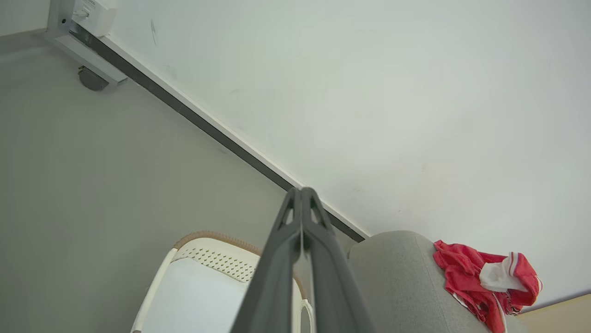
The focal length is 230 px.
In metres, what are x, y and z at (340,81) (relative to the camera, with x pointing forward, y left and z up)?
(0.638, -0.126, 0.271)

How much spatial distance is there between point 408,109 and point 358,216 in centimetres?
47.2

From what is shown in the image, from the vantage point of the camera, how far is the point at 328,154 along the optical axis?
0.787 m

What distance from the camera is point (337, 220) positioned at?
3.135 feet

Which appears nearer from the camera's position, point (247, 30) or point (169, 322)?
point (169, 322)

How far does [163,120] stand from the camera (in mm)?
676

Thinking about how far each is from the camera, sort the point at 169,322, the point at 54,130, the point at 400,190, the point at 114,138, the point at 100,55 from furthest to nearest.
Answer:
the point at 400,190, the point at 100,55, the point at 114,138, the point at 54,130, the point at 169,322

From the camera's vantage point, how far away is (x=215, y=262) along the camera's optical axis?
468mm

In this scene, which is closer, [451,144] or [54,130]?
[54,130]

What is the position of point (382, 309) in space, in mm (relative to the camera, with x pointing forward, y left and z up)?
(549, -211, -330)

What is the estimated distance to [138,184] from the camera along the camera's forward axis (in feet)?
1.714

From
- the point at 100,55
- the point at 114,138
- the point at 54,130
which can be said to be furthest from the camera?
the point at 100,55

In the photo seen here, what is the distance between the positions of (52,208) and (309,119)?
0.632 metres

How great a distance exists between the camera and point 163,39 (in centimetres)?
61.2

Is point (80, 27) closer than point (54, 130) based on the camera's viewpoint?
No

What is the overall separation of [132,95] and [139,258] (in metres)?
0.486

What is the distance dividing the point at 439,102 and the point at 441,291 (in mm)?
508

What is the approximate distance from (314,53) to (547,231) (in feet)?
3.885

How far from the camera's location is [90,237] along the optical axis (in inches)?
15.84

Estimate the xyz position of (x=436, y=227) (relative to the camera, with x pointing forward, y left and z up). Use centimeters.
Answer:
(94.8, -59.4, -21.9)

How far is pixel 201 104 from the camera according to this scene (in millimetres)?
719

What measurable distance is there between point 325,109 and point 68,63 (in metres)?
0.712

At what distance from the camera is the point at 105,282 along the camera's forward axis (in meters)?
0.381
